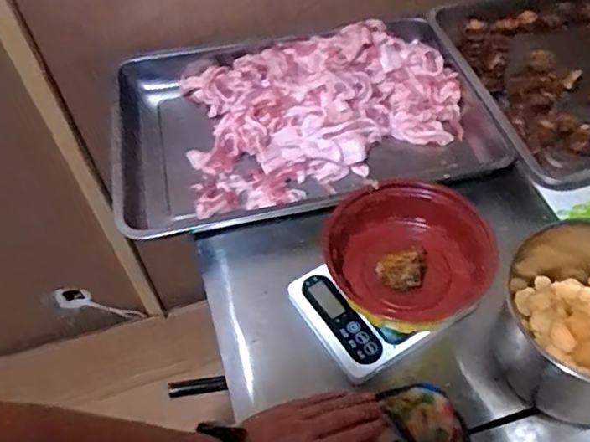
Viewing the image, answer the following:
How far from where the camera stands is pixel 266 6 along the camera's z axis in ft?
3.19

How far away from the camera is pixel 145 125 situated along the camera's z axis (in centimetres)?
90.6

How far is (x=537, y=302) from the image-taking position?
0.61 m

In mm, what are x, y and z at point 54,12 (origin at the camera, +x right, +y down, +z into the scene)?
(-369, -322, 946)

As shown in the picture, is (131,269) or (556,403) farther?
(131,269)

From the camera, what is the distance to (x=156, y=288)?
132.8cm

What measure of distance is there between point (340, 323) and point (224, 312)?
137 millimetres

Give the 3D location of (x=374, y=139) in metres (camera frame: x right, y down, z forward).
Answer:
(0.108, -0.111, 0.806)

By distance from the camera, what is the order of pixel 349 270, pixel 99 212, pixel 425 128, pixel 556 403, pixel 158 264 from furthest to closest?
pixel 158 264, pixel 99 212, pixel 425 128, pixel 349 270, pixel 556 403

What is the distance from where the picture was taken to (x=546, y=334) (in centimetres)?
59.4

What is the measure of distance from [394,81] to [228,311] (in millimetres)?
413

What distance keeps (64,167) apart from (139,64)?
28.8 cm

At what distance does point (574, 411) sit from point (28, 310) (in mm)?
1121

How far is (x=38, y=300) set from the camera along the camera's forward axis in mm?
1302

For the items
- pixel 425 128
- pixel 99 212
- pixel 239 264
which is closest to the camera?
pixel 239 264

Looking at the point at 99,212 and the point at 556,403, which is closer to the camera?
the point at 556,403

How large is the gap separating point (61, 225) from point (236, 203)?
0.56 m

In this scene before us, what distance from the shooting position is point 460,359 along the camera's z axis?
0.61 m

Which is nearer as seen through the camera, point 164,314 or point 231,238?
point 231,238

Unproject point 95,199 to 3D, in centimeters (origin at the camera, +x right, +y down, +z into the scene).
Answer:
(-36.4, -3.9, 112.4)

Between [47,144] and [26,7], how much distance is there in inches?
8.62

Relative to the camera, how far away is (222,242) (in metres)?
0.73

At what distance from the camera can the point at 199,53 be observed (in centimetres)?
90.2
